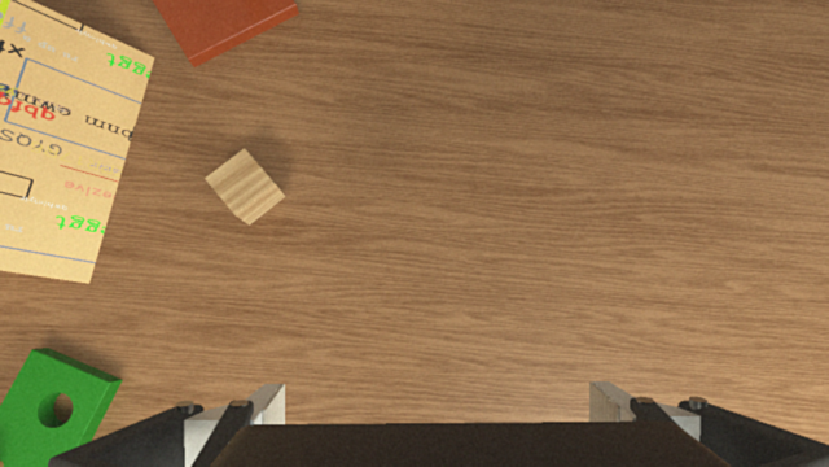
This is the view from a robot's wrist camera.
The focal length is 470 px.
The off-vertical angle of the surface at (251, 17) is 89 degrees.
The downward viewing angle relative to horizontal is 79 degrees.
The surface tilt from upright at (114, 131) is 48 degrees.
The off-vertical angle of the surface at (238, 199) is 90 degrees.
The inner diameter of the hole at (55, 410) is 0.019 meters.
